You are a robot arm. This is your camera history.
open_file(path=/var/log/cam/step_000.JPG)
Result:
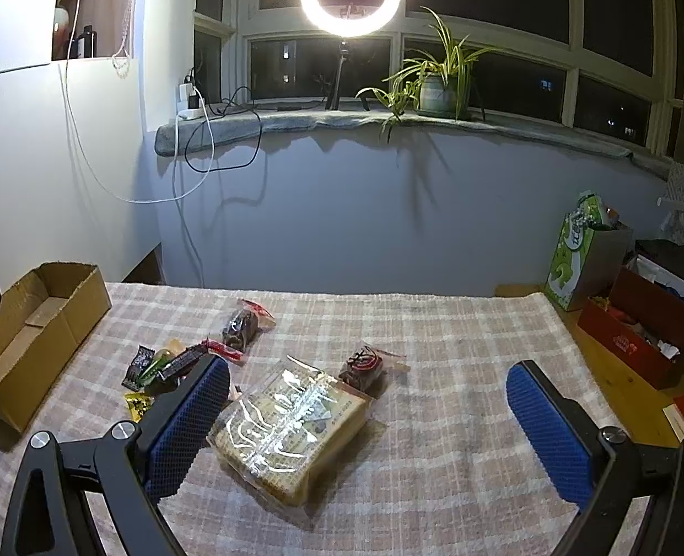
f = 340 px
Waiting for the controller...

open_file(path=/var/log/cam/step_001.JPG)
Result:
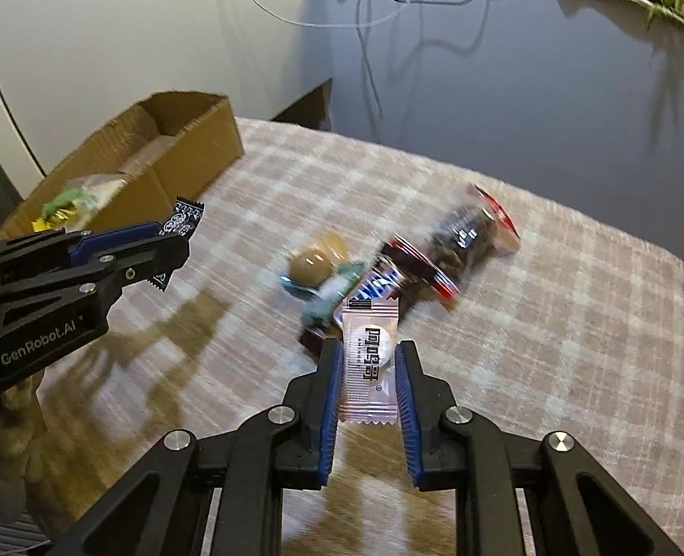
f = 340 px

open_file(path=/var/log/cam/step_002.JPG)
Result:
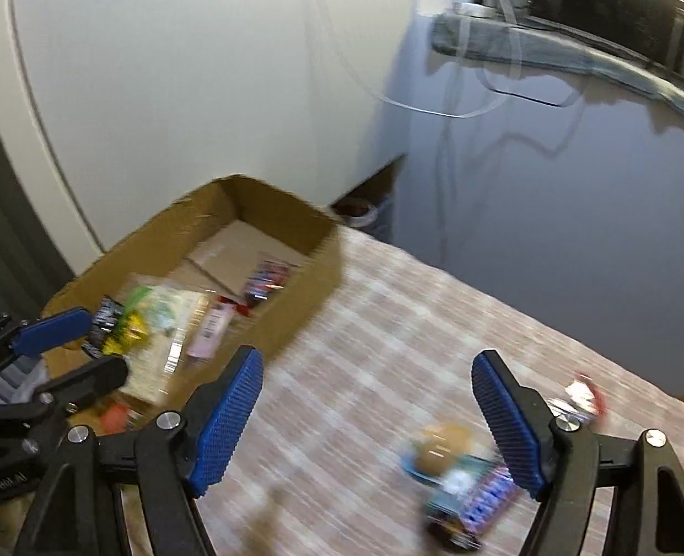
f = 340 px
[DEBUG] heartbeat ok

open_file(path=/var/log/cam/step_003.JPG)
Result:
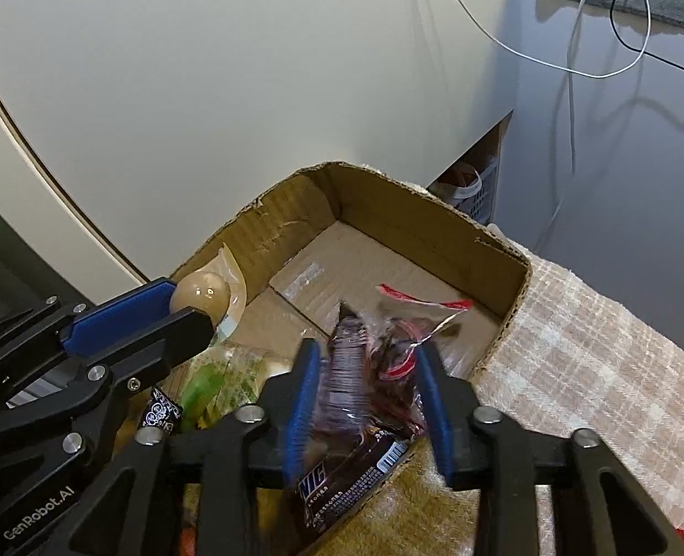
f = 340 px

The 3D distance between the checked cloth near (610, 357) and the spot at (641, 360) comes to 26 mm.
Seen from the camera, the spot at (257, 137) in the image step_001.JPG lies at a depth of 328 mm.
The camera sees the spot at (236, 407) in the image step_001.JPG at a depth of 174 mm.
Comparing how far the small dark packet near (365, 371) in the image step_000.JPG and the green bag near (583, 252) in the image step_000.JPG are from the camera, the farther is the green bag.
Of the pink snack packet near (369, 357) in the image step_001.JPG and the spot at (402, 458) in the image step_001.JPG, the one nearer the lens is the pink snack packet near (369, 357) in the image step_001.JPG.
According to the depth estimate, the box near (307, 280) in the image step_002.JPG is 249 mm from the camera.
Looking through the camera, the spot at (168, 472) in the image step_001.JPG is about 58 mm away.
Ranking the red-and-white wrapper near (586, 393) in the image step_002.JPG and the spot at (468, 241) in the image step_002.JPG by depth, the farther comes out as the spot at (468, 241) in the image step_002.JPG.
